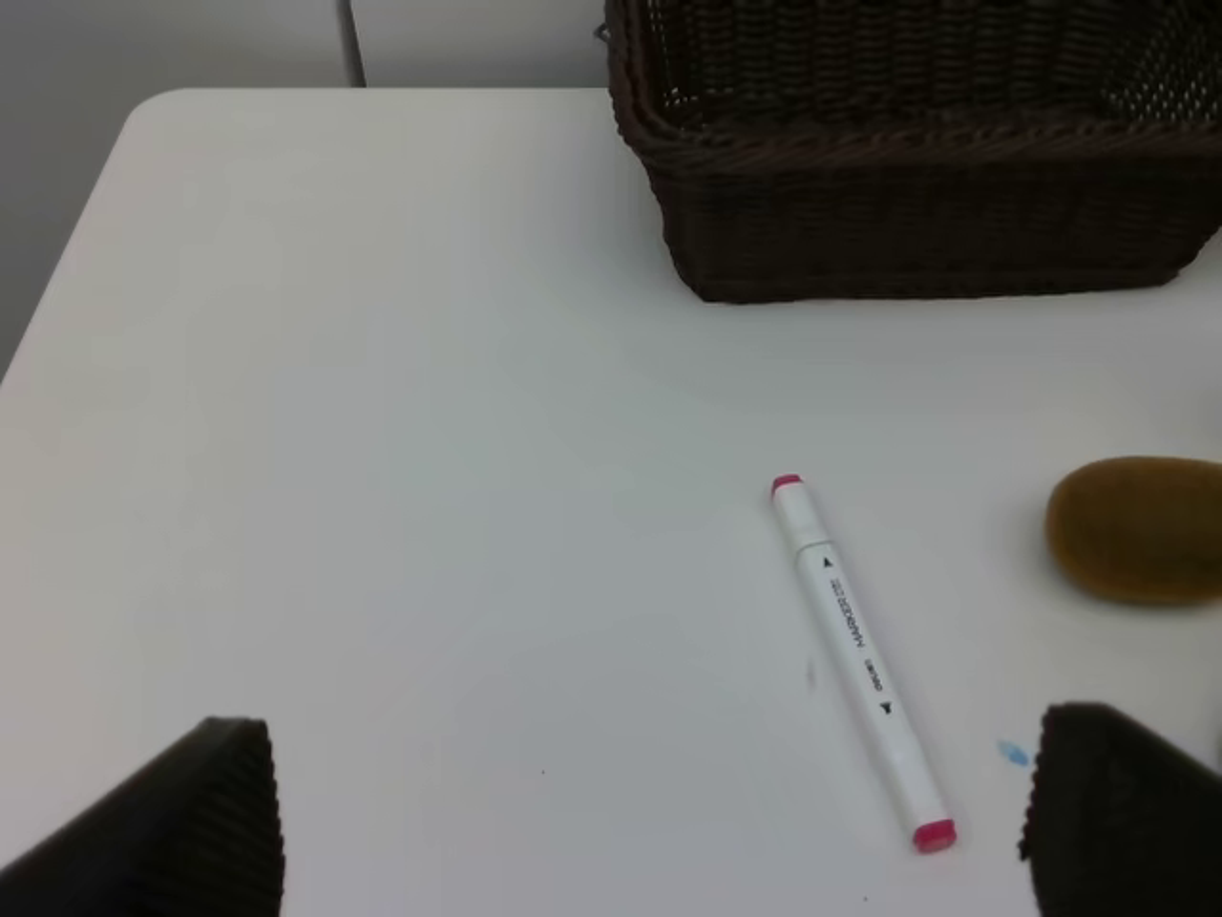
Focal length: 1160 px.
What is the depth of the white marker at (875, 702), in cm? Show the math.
True span ≈ 15.4 cm
Edge pixels: (778, 478), (940, 851)
Apparent span = √((940 − 778)² + (851 − 478)²) = 407 px
Distance from the camera = focal length × true span / apparent span = 1160 × 15.4 / 407 = 43.9 cm
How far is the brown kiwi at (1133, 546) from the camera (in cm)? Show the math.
True span ≈ 5.8 cm
Edge pixels: (1133, 457), (1133, 604)
Apparent span = 604 − 457 = 147 px
Distance from the camera = focal length × true span / apparent span = 1160 × 5.8 / 147 = 45.8 cm
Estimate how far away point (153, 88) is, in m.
0.730
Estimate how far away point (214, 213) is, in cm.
60.4
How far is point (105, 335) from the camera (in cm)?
54.0
